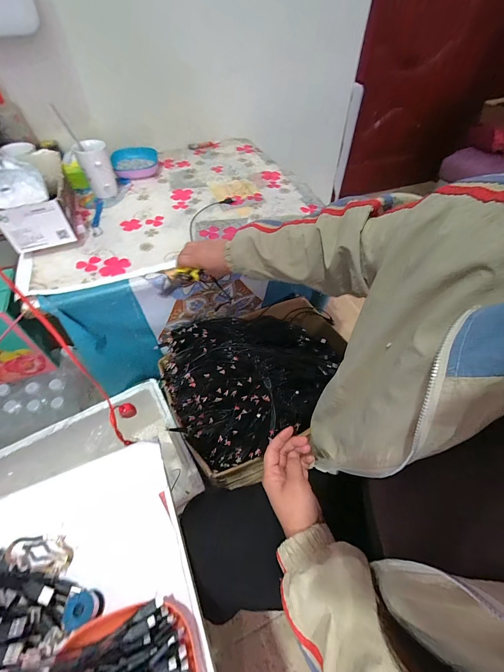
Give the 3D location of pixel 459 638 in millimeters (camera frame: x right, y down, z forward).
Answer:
(129, 188, 186)

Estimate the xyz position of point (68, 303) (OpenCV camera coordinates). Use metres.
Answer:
(-0.355, -0.063, 0.582)

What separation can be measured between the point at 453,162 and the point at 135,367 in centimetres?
160.9

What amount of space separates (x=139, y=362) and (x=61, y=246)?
12.84 inches

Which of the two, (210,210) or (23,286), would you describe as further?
(210,210)

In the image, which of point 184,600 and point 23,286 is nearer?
point 184,600

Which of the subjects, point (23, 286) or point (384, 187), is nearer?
point (23, 286)

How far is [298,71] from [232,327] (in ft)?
2.559

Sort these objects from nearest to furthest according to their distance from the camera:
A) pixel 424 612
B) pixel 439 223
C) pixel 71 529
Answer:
pixel 424 612 < pixel 439 223 < pixel 71 529

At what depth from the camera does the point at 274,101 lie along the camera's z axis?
1089mm

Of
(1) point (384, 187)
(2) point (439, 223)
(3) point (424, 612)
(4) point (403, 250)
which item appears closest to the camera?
(3) point (424, 612)

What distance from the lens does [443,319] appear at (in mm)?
239

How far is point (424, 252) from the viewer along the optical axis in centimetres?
26.2

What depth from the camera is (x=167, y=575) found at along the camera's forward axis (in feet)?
1.122

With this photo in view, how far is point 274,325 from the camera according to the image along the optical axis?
924 millimetres

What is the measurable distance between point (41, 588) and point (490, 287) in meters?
0.513

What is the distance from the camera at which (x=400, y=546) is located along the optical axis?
9.38 inches

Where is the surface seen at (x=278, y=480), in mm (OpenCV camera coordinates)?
(35, 189, 393)

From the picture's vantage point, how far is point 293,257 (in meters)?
0.477

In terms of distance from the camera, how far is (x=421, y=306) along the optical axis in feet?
0.860

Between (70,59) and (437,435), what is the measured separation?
50.06 inches

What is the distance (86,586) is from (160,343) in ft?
1.691

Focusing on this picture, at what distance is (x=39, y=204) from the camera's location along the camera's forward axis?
58.1 cm
